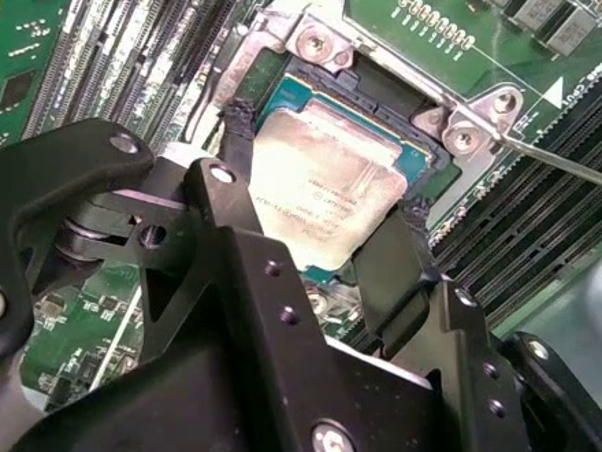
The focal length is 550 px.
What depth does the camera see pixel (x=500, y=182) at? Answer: About 6.2 in
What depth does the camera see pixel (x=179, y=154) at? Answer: About 4.7 in
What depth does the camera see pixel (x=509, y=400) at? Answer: About 3.5 in
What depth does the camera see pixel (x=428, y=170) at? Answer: About 5.9 in
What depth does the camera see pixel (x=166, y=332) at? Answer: About 3.8 in
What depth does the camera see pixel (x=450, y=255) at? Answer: About 6.7 in
